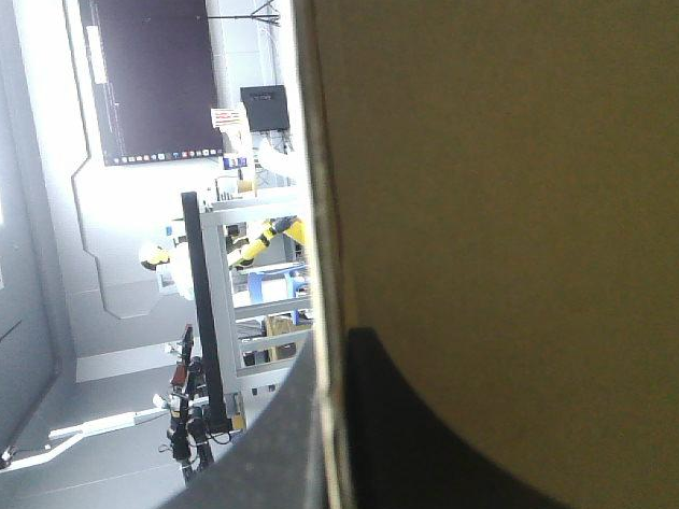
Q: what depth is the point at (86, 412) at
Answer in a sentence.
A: The camera is separated from the point at (86, 412) by 4.60 m.
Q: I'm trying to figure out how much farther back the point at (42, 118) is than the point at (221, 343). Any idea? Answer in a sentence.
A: Along the optical axis, the point at (42, 118) lies beyond the point at (221, 343) by 2.79 m.
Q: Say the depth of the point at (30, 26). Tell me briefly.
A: The depth of the point at (30, 26) is 4.29 m.
